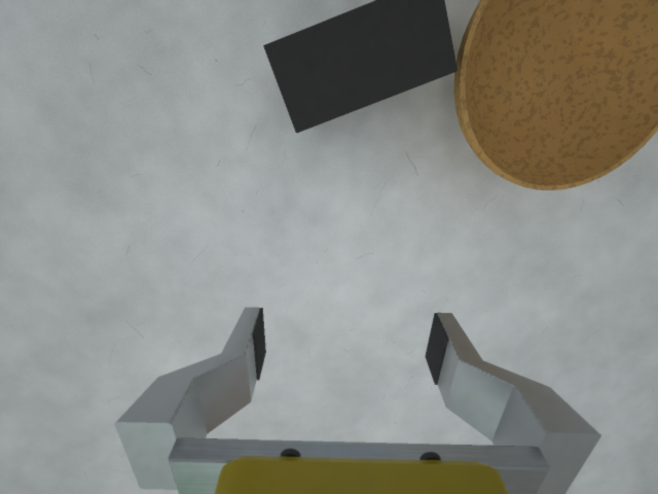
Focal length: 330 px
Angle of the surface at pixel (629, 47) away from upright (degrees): 38 degrees
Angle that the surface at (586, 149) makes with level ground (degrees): 58 degrees
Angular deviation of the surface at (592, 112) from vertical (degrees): 43 degrees
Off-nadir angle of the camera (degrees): 21 degrees
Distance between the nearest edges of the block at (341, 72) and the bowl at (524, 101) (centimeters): 0.7 cm
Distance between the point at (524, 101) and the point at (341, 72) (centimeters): 12.3 cm
